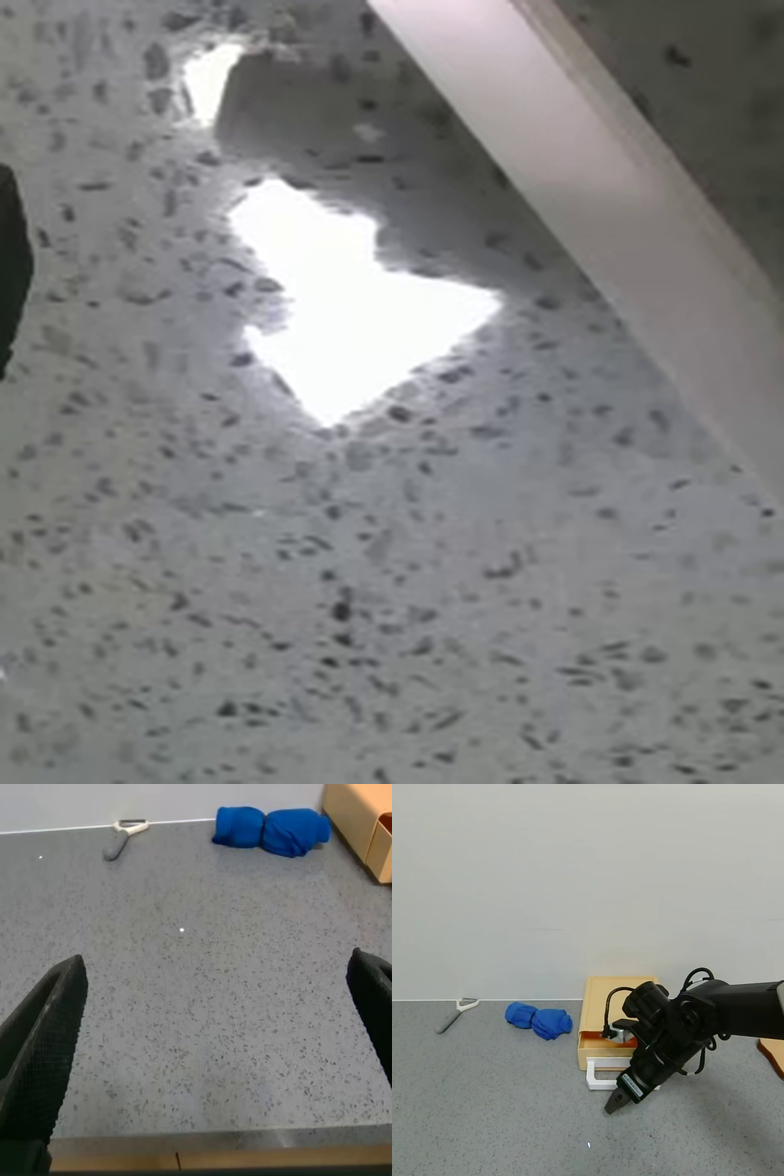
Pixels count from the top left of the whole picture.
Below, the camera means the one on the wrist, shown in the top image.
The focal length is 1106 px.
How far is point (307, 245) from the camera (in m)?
0.156
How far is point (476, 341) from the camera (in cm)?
15.5
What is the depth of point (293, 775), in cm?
18.9
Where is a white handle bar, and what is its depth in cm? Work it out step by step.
Location: (554, 161)
Edge pixels: (517, 188), (628, 99)
Size in pixels = √((628 − 517)² + (188 − 99)²) = 142 px
Physical size ≈ 1.4 cm
Distance = focal length × physical size ÷ size in pixels = 1106 × 1.4 ÷ 142 = 10.9 cm
